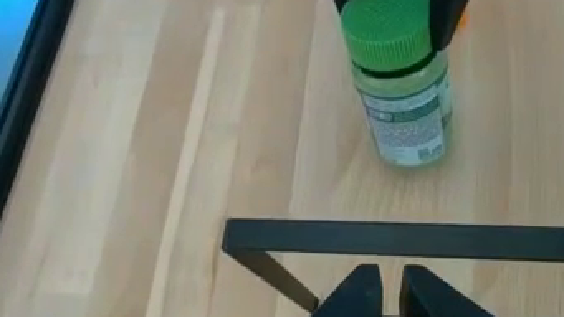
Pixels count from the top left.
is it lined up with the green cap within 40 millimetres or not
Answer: No.
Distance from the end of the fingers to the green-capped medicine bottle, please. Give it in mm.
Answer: Around 155 millimetres.
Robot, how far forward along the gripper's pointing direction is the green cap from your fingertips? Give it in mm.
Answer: Around 156 millimetres.
